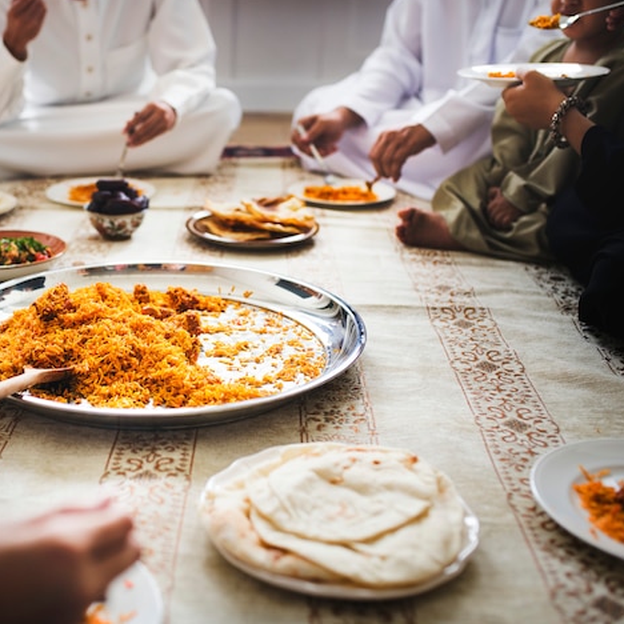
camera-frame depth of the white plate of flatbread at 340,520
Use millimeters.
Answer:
The camera is 1253 mm from the white plate of flatbread at 340,520.
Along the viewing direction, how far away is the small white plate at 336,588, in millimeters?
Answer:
That's 1203 mm.
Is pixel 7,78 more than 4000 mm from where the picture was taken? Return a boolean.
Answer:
False
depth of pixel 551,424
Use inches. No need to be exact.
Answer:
Depth: 61 in.
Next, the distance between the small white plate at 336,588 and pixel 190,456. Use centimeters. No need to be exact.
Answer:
Looks like 31 cm.
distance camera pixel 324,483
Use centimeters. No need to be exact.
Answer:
Depth: 130 cm.
